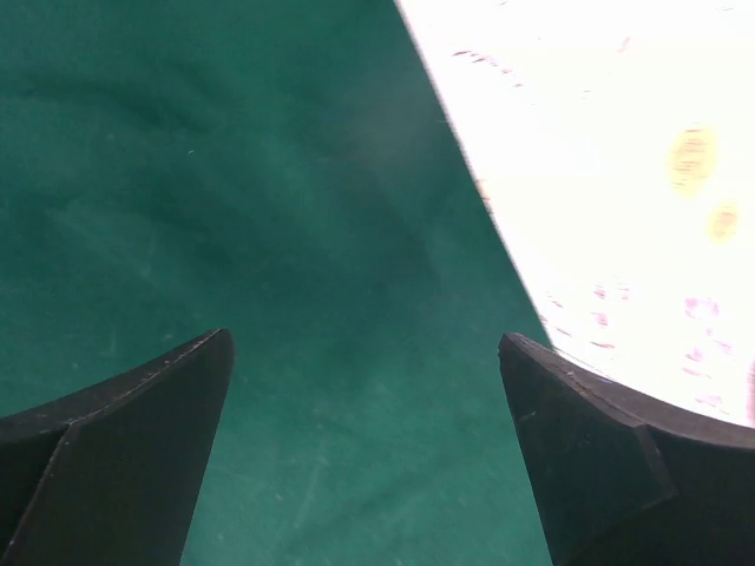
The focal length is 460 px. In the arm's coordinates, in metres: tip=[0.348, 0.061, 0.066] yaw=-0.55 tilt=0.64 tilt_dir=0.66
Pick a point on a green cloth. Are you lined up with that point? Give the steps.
Green cloth: at (242, 165)
Spot straight below the gripper: (335, 299)
Offset right in the image: about -0.034 m
Offset up in the image: about 0.054 m
Image right, in the arm's axes = (cos(yaw), sin(yaw)) = (cos(-0.55), sin(-0.55)) = (0.853, -0.523)
Image up, in the arm's axes = (-sin(yaw), cos(yaw)) = (0.523, 0.853)
Move = offset right * image right + offset up * image up = -0.034 * (0.853, -0.523) + 0.054 * (0.523, 0.853) = (-0.001, 0.064) m
New position = tip + move = (0.348, 0.061) + (-0.001, 0.064) = (0.347, 0.125) m
Length of the move = sqrt((-0.001)^2 + 0.064^2) = 0.064 m
Lined up (within 0.02 m)? 0.064 >= 0.02, so no
